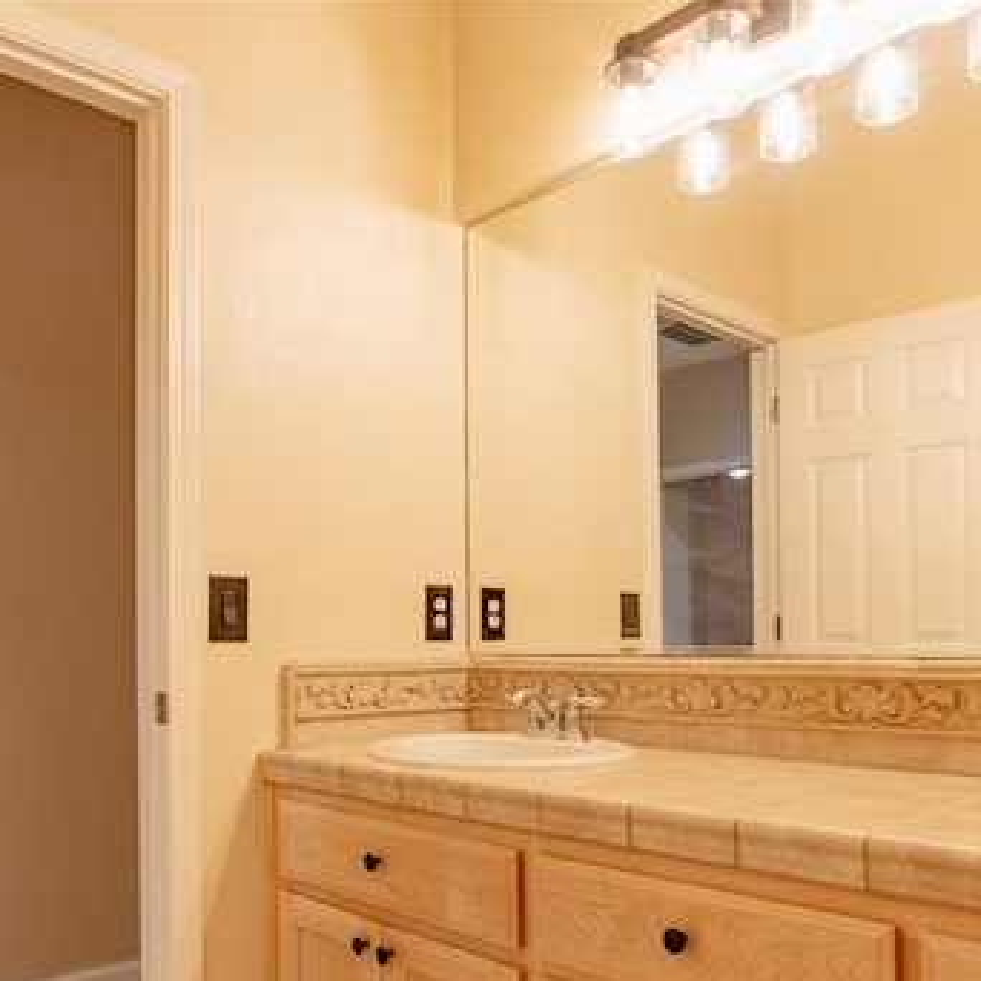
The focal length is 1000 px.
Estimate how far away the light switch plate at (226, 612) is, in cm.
182.9
